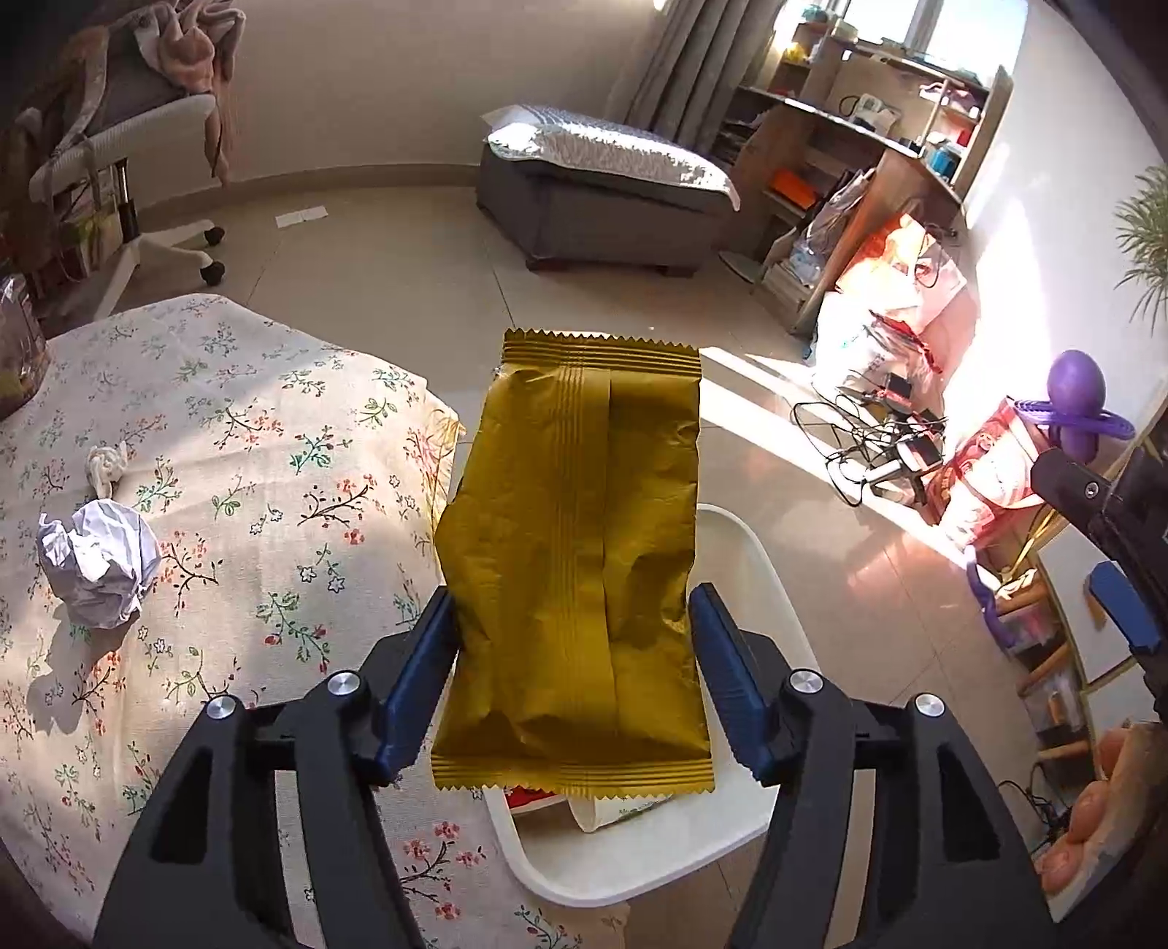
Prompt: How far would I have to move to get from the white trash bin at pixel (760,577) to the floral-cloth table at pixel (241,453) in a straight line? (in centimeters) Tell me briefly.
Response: About 36.3 cm.

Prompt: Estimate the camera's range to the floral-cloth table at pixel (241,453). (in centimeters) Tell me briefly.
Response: Looks like 23.5 cm.

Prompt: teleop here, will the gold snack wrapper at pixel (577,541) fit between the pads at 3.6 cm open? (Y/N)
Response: N

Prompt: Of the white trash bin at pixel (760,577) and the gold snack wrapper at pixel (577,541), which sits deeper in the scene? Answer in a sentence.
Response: It would be the white trash bin.

